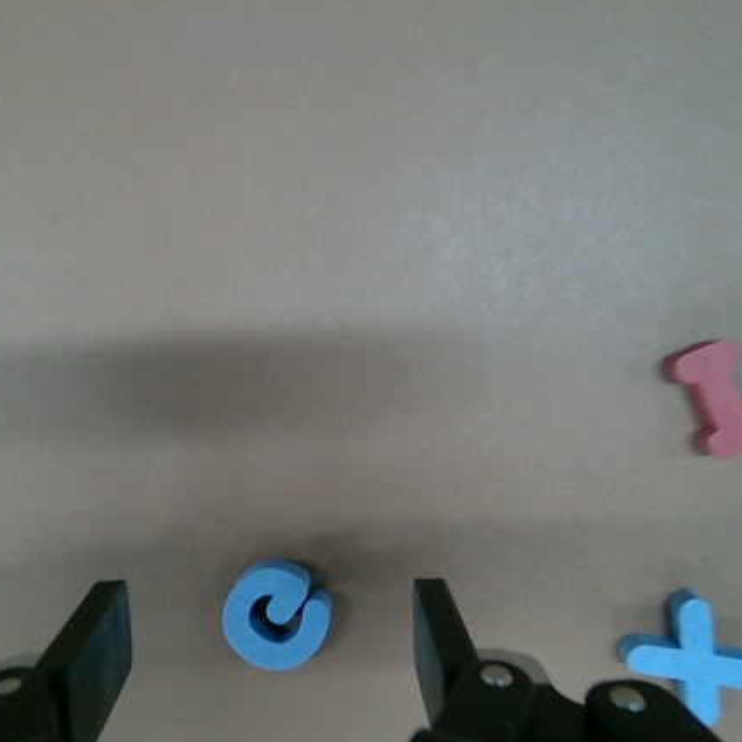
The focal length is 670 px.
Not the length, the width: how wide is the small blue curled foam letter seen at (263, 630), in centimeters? Probably around 3.1 centimeters.
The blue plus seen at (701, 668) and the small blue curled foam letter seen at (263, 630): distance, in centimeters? roughly 12.7 centimeters
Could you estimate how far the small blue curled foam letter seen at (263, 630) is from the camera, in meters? Close to 0.202 meters.
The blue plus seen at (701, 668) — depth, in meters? Somewhere near 0.190 meters.
